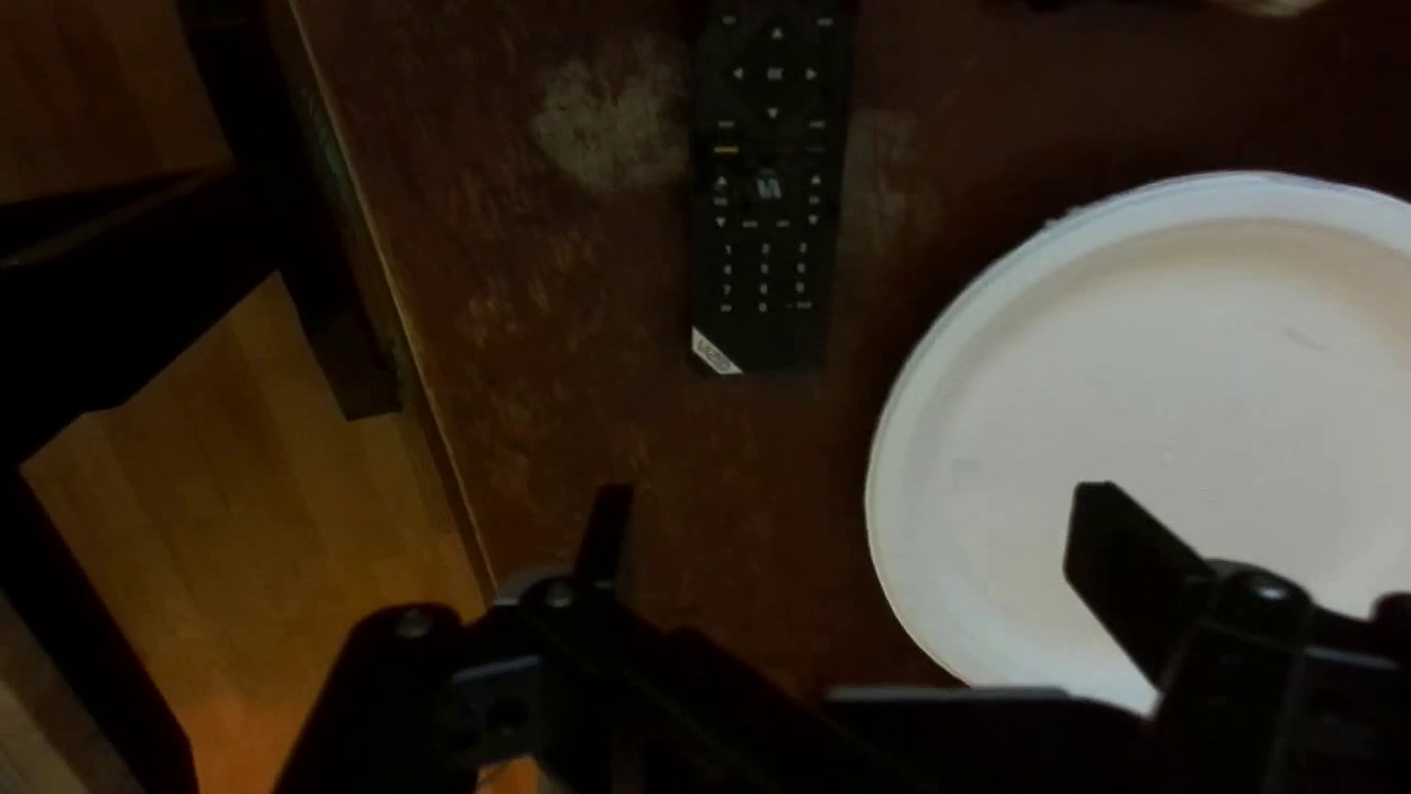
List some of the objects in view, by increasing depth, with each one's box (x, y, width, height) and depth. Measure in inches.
1. black remote control: [691, 0, 164, 375]; 11.0 in
2. white paper plate: [865, 173, 546, 537]; 13.1 in

